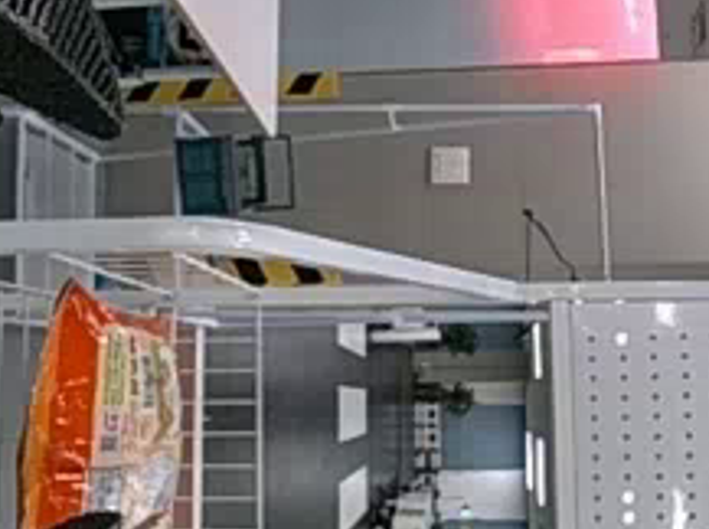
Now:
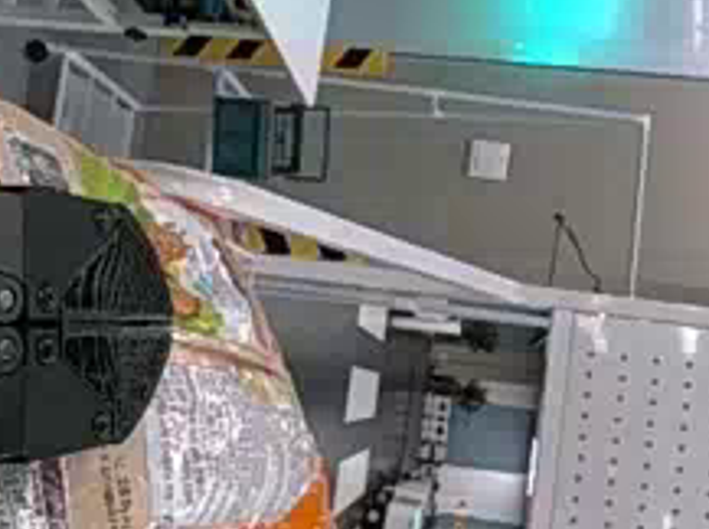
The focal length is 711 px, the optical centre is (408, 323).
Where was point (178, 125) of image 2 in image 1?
[140, 172]
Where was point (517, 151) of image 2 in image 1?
[477, 154]
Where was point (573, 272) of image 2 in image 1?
[548, 264]
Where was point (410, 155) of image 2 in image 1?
[372, 171]
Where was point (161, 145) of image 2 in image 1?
[126, 194]
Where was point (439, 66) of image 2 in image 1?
[389, 81]
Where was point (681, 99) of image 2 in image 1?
[627, 84]
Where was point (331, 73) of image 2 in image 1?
[286, 101]
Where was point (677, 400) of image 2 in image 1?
[677, 371]
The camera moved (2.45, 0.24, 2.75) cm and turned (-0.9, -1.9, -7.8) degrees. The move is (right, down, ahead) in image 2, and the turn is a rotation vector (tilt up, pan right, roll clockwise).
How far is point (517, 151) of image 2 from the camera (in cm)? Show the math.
Match in image 1: (477, 154)
Lens distortion: small
Corrected for the turn = (477, 154) rotated by (0.9, 1.9, 7.8) degrees = (524, 154)
Shift in x = 524 - 517 = 7 px, too small to triangulate
Estimated depth ≈ 224.4 cm
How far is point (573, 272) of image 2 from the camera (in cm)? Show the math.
Match in image 1: (548, 264)
Lens distortion: small
Corrected for the turn = (548, 264) rotated by (0.9, 1.9, 7.8) degrees = (580, 274)
Shift in x = 580 - 573 = 7 px, too small to triangulate
Estimated depth ≈ 219.9 cm
